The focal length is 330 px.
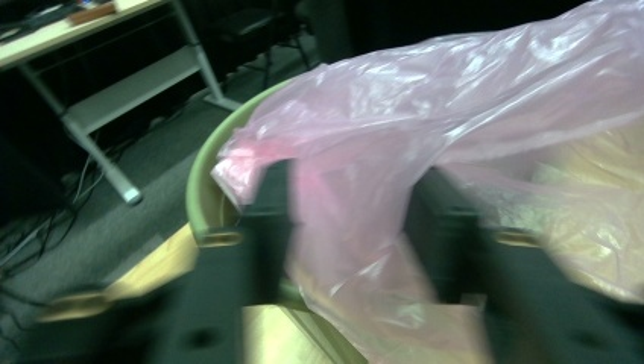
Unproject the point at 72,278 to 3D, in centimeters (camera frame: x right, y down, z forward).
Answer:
(-99.8, 38.4, 130.4)

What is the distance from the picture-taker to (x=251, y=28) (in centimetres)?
176.0

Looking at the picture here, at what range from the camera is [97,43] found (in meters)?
1.648

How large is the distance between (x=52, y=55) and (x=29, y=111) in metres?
0.286

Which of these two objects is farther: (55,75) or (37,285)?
(55,75)

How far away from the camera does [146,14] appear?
1.709m

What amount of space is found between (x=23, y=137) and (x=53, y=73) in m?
0.340

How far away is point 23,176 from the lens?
128.6 cm

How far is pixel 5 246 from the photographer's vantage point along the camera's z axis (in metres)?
1.483

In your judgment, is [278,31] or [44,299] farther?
[278,31]

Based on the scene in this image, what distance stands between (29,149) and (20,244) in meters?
0.479

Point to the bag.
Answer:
(456, 152)

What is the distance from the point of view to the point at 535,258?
2.62 inches

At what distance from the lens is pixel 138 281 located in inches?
15.95

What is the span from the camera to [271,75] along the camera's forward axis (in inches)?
84.82

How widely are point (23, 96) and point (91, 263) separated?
82.8cm

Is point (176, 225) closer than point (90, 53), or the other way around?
point (176, 225)

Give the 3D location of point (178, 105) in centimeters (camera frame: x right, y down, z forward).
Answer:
(-94.9, -50.8, 216.9)
